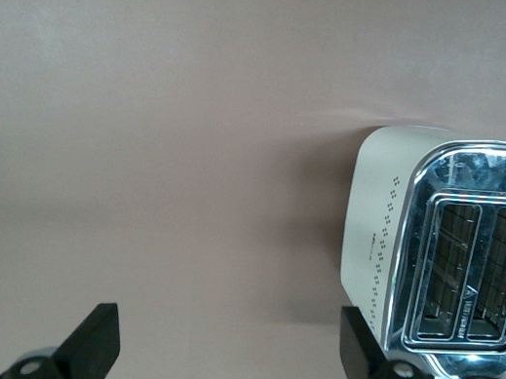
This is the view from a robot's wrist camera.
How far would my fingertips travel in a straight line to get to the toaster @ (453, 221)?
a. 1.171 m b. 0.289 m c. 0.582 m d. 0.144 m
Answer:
b
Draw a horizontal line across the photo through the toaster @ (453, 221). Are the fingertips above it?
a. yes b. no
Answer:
b
